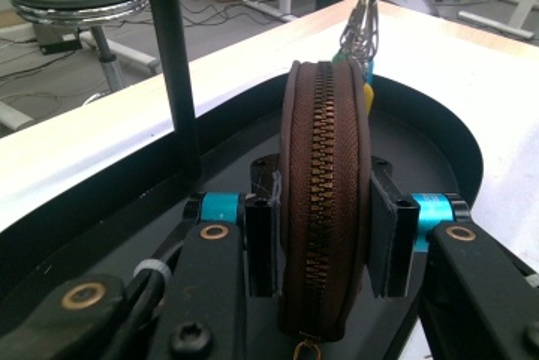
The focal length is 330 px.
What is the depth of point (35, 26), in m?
1.654
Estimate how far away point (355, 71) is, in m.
0.107
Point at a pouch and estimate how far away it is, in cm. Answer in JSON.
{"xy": [324, 188], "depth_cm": 8.9}
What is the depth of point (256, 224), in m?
0.083
